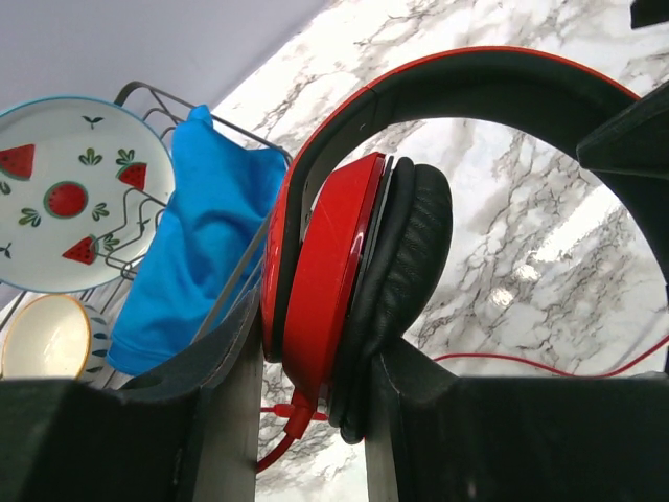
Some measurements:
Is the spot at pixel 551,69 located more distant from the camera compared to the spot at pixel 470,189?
No.
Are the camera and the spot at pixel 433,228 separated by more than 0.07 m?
Yes.
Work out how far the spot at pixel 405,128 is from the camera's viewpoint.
0.450 m.
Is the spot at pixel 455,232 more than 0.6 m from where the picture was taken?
No.
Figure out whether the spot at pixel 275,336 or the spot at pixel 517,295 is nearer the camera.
The spot at pixel 275,336.
